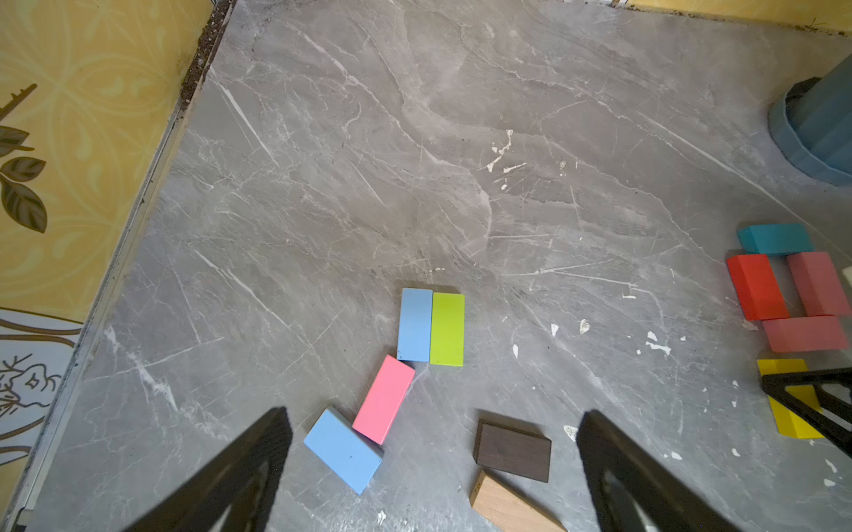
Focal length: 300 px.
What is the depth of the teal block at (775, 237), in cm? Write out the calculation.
True size ≈ 3.3 cm
Endpoints: (775, 223), (776, 256)
Size in pixels = √((776 - 775)² + (256 - 223)²) = 33 px
Depth = focal length · true size / size in pixels = 300 · 3.3 / 33 = 30.0 cm
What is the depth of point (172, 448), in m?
0.25
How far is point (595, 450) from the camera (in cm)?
8.2
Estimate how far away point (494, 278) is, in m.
0.30
